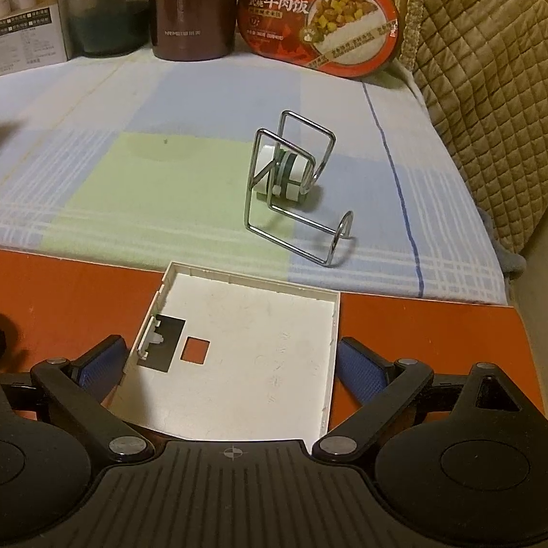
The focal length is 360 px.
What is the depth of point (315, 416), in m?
0.13
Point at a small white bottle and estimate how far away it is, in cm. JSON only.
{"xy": [284, 174], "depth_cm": 20.6}
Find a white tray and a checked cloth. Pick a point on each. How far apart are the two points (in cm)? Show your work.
White tray: pixel (247, 347), depth ~ 15.8 cm
Checked cloth: pixel (89, 154), depth ~ 26.2 cm
Gap in the image plane ~ 17.1 cm
Depth gap = 26.2 - 15.8 = 10.4 cm
Straight-line distance = sqrt(gap in the image plane**2 + depth gap**2) = sqrt(17.1**2 + 10.4**2) = 20.0 cm
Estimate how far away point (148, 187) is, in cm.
23.4
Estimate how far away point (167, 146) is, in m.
0.27
